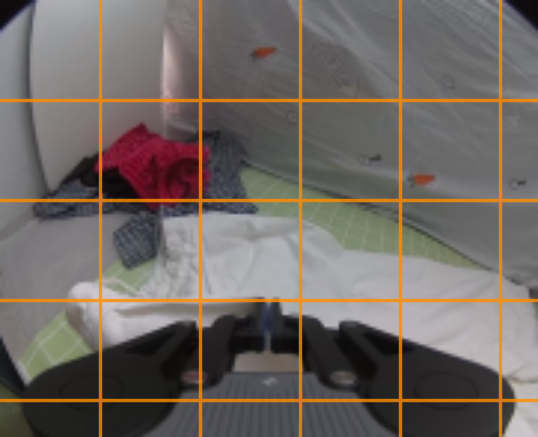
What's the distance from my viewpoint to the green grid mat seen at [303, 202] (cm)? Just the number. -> 54.1
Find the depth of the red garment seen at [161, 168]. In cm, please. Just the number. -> 40.9
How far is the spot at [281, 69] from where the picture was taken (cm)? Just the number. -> 46.5
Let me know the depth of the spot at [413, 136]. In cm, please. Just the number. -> 43.7
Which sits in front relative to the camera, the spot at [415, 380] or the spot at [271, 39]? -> spot at [415, 380]
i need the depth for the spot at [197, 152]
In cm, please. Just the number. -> 43.3
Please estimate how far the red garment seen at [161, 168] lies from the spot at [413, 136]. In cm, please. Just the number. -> 51.2
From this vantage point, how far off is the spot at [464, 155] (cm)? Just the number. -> 40.6
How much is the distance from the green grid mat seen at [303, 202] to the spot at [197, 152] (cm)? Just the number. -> 24.7
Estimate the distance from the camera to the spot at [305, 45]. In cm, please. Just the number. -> 40.7
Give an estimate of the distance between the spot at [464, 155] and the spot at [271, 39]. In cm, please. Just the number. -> 50.8
